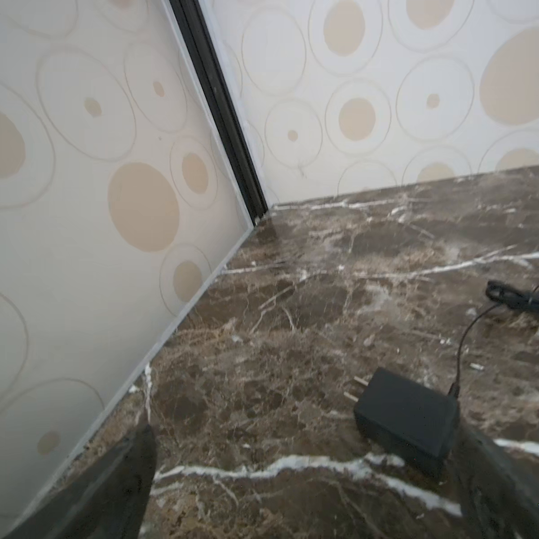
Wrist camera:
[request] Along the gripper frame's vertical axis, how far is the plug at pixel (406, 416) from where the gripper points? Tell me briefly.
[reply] The gripper should go 5 cm down.
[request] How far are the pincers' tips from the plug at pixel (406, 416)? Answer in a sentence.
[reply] The separation between the fingertips and the plug at pixel (406, 416) measures 9 cm.
